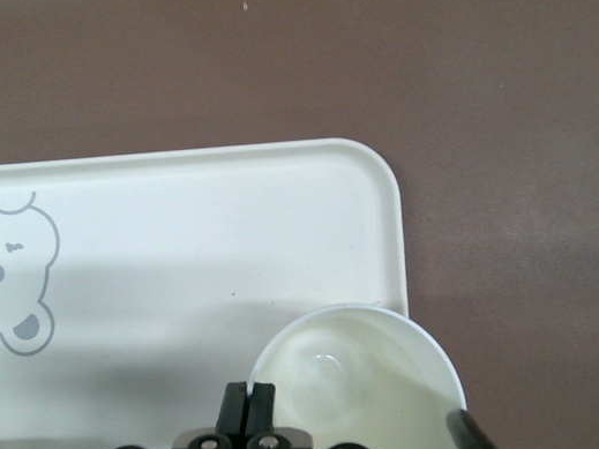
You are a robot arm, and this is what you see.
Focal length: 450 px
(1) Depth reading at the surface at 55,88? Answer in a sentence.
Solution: The image puts the surface at 55,88 at a depth of 24.9 cm.
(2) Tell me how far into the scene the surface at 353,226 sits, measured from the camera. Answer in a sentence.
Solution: The image puts the surface at 353,226 at a depth of 23.5 cm.
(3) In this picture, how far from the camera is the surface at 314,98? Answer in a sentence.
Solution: The distance between the lens and the surface at 314,98 is 24.7 cm.
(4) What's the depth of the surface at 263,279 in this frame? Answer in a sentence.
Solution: In camera coordinates, the surface at 263,279 has a depth of 23.5 cm.
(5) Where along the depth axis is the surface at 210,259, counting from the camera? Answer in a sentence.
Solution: The range from the camera to the surface at 210,259 is 23.6 cm.
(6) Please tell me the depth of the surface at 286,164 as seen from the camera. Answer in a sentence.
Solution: From the lens, the surface at 286,164 is about 23.9 cm away.
